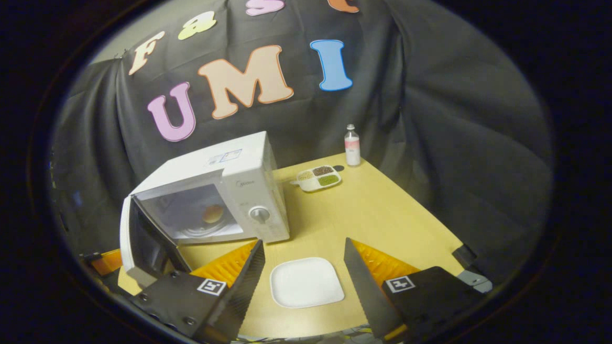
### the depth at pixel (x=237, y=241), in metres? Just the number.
0.419

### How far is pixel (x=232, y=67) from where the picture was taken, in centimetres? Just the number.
51.6

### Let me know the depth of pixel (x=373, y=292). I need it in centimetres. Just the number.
6.4

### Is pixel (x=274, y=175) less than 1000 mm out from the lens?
Yes

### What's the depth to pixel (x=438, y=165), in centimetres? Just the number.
63.3

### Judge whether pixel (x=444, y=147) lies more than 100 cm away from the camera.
No

